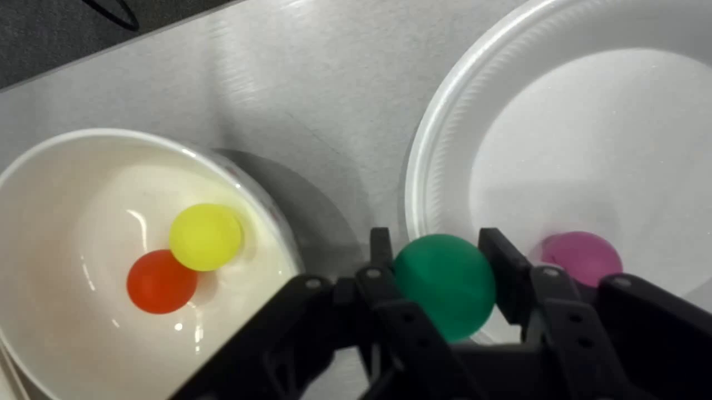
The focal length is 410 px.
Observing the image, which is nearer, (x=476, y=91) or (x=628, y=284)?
(x=628, y=284)

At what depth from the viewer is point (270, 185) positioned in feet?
0.859

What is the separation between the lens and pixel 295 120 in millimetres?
247

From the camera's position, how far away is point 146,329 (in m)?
0.278

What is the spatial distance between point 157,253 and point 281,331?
189 millimetres

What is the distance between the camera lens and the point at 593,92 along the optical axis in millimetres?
219

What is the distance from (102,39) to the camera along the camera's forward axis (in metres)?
1.083

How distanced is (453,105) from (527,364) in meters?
0.152

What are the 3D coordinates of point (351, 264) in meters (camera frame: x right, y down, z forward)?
(-0.004, 0.042, 0.270)

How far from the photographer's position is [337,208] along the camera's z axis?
0.261 meters

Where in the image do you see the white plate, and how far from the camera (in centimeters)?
[439,167], 23.1 centimeters

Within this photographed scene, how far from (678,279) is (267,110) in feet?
0.877

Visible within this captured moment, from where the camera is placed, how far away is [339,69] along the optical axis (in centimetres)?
23.5

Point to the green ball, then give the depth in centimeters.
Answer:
(444,285), 14.3 centimeters

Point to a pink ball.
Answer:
(582, 256)

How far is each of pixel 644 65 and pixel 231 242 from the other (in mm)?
244

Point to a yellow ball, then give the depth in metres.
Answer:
[204,237], 0.236 metres

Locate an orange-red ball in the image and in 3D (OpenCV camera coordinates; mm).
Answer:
[161, 281], at (-119, 49, 249)

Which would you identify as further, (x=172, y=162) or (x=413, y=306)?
(x=172, y=162)

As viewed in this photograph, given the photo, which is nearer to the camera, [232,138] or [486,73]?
[486,73]

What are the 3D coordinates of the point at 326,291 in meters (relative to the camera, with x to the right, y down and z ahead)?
(-0.009, 0.026, 0.117)

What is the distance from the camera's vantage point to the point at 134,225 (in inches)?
10.40

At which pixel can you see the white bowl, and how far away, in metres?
(62, 222), 0.243 metres
